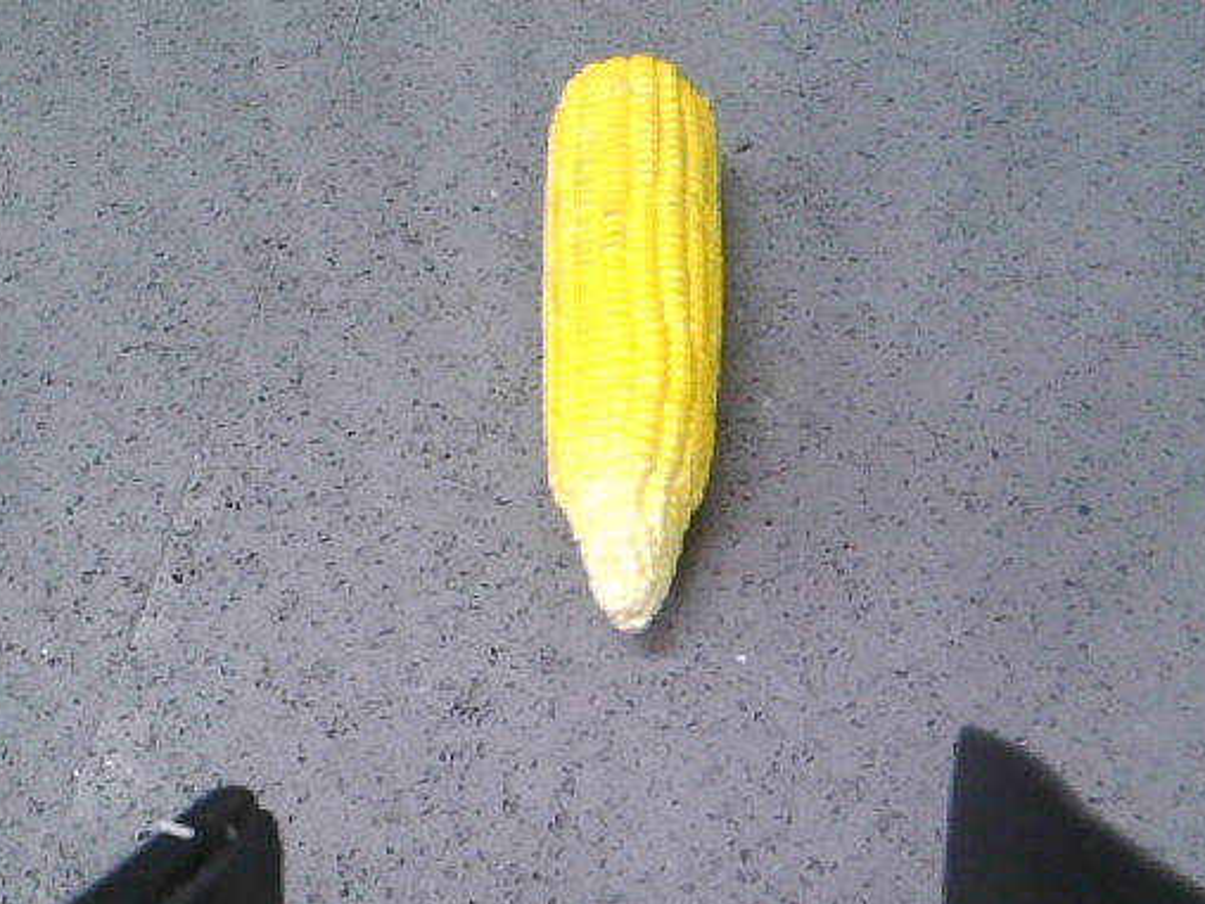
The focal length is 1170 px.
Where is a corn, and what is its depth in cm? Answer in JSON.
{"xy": [632, 202], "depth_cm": 30.9}
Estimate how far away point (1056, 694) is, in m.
0.279
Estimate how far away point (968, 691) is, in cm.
27.9
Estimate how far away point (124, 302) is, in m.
0.351
